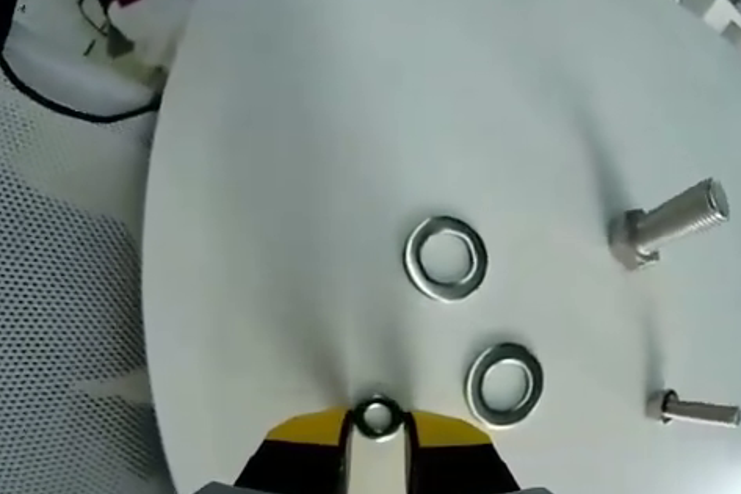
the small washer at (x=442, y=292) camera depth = 12.8 centimetres
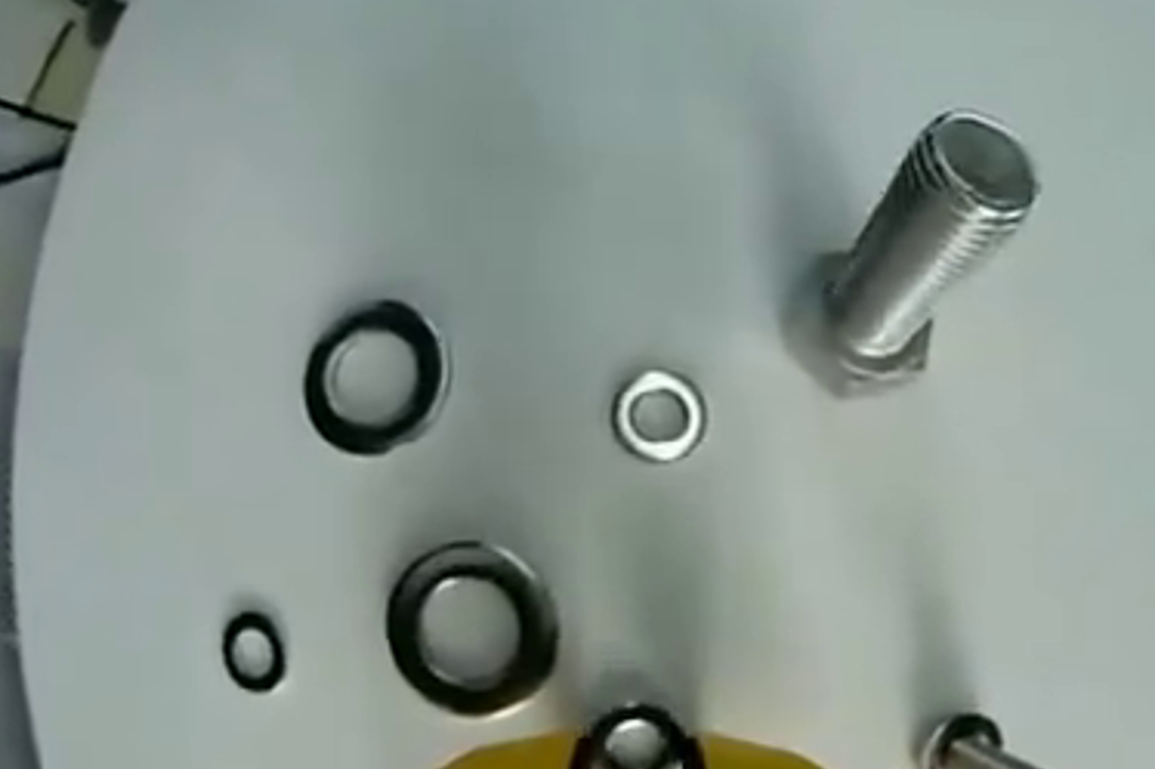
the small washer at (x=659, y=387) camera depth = 13.6 centimetres
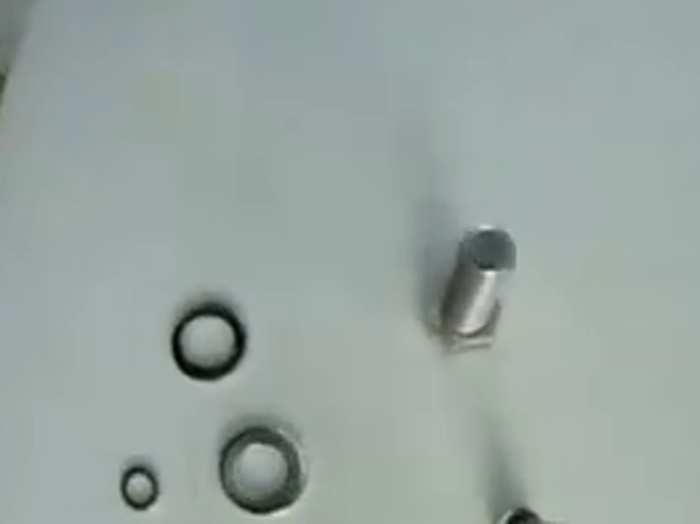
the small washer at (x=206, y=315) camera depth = 24.0 centimetres
